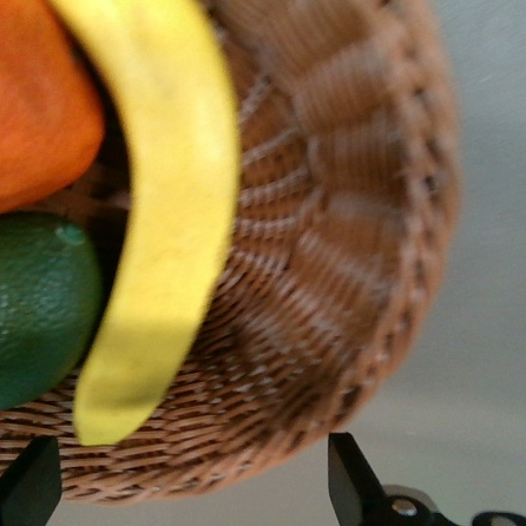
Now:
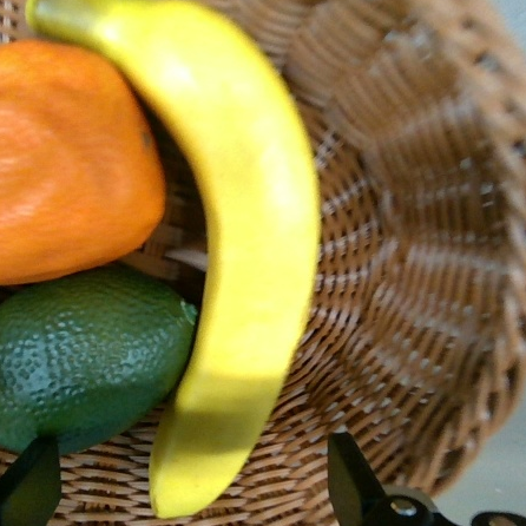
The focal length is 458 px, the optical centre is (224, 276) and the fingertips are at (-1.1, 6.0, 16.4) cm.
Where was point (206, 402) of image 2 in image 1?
[122, 336]
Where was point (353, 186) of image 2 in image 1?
[282, 133]
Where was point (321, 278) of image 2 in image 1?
[249, 223]
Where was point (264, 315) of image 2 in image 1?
[180, 252]
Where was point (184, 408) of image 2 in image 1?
[102, 343]
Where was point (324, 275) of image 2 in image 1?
[252, 220]
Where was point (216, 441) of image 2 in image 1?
[133, 374]
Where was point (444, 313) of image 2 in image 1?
[356, 260]
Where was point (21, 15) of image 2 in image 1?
out of view
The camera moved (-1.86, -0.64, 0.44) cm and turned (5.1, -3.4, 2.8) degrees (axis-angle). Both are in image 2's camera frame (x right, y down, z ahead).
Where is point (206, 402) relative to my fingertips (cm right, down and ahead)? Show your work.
In image 1: (122, 336)
Lens distortion: small
With the camera's turn undone = (122, 336) rotated by (-5.1, 3.4, -2.8) degrees = (153, 381)
Shift in x = 153 - 206 = -53 px
Pixels from centre = 153 - 224 = -71 px
Depth = (focal length * move right - pixels from centre * move ahead) / shift = (458 * (-1.86) - (-71) * 0.44) / (-53) = (-851.88 - (-31.24)) / (-53) = -820.64 / (-53) = 15.5 cm
Right of the camera = (x - centre x) * depth / focal length = (206 - 224) * 15.5 / 458 = -0.6 cm
Down from the camera = (y - centre y) * depth / focal length = (402 - 276) * 15.5 / 458 = 4.3 cm
From the fingertips = (right, down, depth) - fingertips = (-0.6, 4.3, 15.5) - (-1.1, 6.0, 16.4) = (0.5, -1.7, -0.9) cm
Would the fingertips close on that exact spot? maybe
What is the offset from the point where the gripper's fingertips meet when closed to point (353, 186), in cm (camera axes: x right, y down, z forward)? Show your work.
In image 1: (282, 133)
Lens distortion: small
With the camera's turn undone = (282, 133) rotated by (-5.1, 3.4, -2.8) degrees = (302, 172)
Shift in x = 302 - 353 = -51 px
Pixels from centre = 302 - 224 = 78 px
Depth = (focal length * move right - pixels from centre * move ahead) / shift = (458 * (-1.86) - 78 * 0.44) / (-51) = (-851.88 - 34.32) / (-51) = -886.2 / (-51) = 17.4 cm
Right of the camera = (x - centre x) * depth / focal length = (353 - 224) * 17.4 / 458 = 4.9 cm
Down from the camera = (y - centre y) * depth / focal length = (186 - 276) * 17.4 / 458 = -3.4 cm
From the fingertips = (right, down, depth) - fingertips = (4.9, -3.4, 17.4) - (-1.1, 6.0, 16.4) = (6.0, -9.4, 1.0) cm
Would the fingertips close on that exact spot? no
